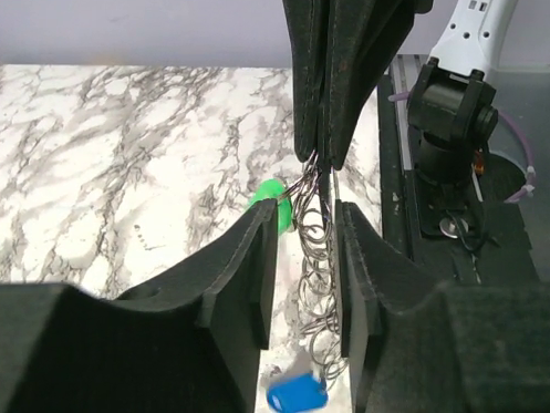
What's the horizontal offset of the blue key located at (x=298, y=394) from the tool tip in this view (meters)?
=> 0.015 meters left.
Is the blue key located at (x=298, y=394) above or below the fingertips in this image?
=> Below.
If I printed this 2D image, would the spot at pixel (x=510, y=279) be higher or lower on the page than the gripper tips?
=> Lower.
